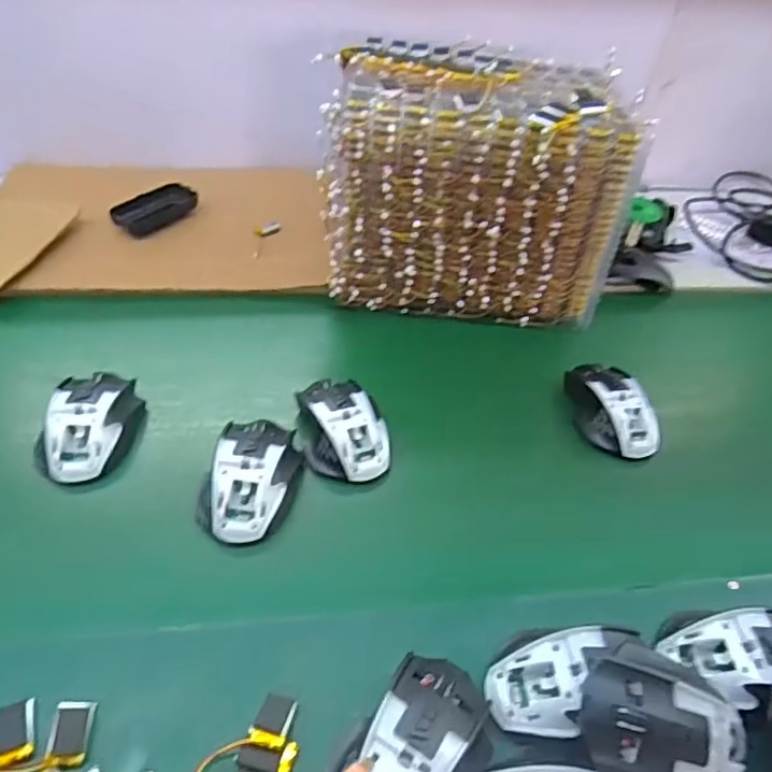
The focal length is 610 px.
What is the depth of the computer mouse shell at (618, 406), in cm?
60.2
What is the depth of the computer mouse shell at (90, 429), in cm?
52.5
